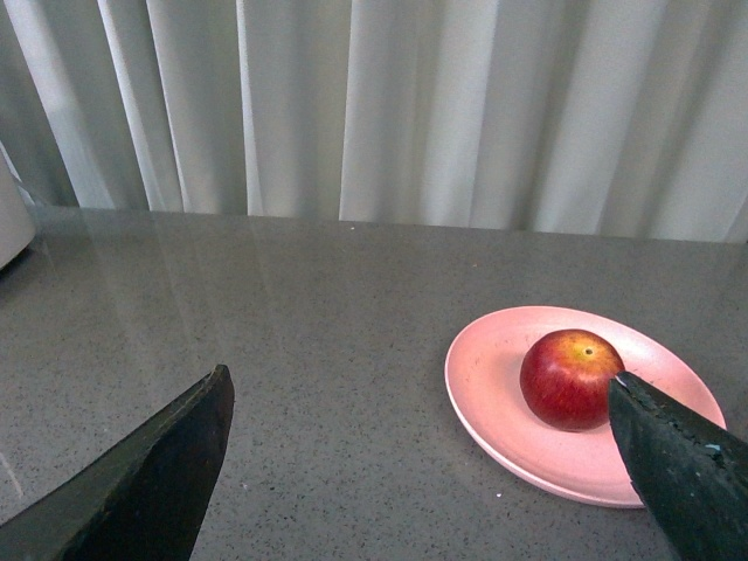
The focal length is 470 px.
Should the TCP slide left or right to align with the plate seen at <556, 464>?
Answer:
right
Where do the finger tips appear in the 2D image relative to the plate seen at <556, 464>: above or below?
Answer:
Above.
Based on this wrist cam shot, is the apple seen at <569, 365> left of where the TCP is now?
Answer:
No.
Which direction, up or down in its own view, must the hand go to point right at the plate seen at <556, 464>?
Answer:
down
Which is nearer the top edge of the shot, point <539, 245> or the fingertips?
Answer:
Point <539, 245>.
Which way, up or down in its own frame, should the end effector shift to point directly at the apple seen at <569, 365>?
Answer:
down
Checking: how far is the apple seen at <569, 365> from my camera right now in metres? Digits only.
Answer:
0.354
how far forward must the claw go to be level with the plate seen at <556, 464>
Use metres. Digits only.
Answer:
0.163
